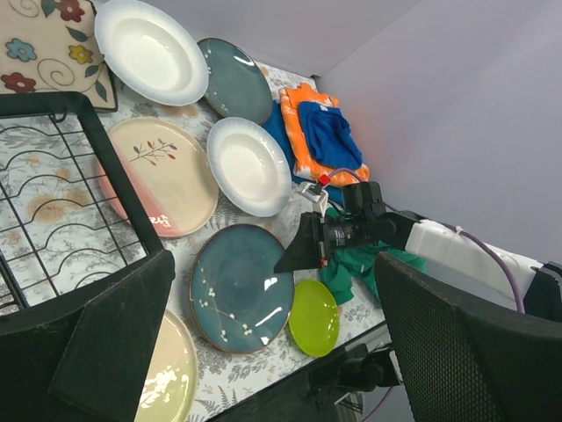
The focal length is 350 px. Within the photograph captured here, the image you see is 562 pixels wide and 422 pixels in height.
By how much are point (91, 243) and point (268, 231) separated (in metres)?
0.303

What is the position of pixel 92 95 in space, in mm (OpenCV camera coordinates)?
(-280, -183, 527)

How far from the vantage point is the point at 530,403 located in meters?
0.060

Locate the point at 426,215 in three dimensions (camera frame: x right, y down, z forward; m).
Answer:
(0.383, 0.004, 0.863)

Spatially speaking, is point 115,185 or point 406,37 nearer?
point 115,185

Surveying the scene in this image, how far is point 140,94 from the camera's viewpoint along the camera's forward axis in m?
0.554

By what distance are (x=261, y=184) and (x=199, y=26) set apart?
37.2 cm

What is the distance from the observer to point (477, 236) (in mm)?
784

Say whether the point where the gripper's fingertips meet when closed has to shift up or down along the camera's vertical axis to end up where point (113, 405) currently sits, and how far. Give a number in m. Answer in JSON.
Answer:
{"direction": "down", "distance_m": 0.036}

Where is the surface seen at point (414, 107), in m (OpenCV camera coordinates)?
(0.356, -0.271, 0.871)

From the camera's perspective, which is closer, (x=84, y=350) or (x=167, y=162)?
(x=84, y=350)

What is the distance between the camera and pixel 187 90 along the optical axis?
635 millimetres

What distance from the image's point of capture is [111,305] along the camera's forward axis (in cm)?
9.4

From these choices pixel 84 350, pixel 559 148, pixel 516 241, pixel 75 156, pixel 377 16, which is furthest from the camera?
pixel 377 16

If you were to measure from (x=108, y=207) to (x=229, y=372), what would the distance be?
0.318 meters

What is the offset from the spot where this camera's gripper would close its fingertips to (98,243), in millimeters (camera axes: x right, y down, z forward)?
(-243, 24, 328)

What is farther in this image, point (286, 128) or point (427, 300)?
point (286, 128)

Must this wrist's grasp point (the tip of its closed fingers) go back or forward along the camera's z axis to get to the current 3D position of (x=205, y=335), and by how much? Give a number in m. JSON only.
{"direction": "forward", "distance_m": 0.372}

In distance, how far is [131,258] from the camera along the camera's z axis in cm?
50.2

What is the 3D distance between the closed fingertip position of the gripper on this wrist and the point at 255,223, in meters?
0.538

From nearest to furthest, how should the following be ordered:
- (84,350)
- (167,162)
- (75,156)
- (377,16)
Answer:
(84,350) < (75,156) < (167,162) < (377,16)

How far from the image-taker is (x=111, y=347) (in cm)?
9.4

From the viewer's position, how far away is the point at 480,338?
0.229 ft

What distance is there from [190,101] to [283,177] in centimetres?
23.8

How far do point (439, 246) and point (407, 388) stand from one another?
1.593ft

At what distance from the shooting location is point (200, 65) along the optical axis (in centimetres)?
66.9

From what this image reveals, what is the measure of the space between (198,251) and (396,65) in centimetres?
72.0
